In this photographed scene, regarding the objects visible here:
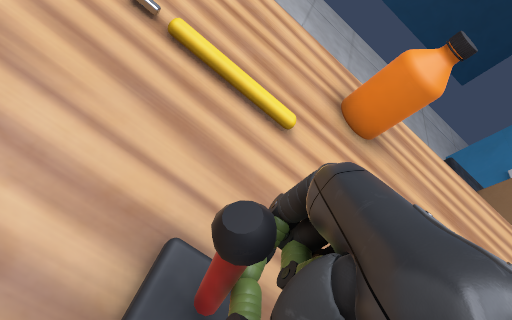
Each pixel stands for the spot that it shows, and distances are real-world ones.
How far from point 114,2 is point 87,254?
0.251 meters

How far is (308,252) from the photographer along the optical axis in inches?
6.49

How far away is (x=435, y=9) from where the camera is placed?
532.4 centimetres

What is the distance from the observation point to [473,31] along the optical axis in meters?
5.380

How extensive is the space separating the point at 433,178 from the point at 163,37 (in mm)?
529

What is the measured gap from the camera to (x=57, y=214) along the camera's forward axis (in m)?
0.195

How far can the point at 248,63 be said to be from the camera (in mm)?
405

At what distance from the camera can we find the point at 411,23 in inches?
219.03

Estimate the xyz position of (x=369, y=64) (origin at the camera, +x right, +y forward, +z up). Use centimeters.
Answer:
(122.9, 338.5, 103.4)

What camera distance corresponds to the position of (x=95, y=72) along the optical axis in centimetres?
26.1

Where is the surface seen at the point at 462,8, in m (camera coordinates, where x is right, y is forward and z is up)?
(3.440, 5.208, 2.524)

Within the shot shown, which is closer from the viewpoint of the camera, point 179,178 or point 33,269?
point 33,269

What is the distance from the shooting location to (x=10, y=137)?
200mm

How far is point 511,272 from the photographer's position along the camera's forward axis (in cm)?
7.1

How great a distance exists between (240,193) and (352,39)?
361.1cm

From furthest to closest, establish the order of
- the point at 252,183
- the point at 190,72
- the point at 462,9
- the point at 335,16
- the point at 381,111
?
the point at 462,9 > the point at 335,16 > the point at 381,111 > the point at 190,72 > the point at 252,183

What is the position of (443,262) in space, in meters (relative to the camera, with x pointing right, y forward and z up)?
(0.044, 0.073, -0.024)

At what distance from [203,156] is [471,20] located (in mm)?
6643

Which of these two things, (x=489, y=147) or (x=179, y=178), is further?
(x=489, y=147)

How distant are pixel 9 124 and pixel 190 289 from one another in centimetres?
15.9

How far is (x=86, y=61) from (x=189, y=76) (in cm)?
9.8

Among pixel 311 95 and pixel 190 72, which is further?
pixel 311 95

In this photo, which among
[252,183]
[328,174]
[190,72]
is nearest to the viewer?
[328,174]
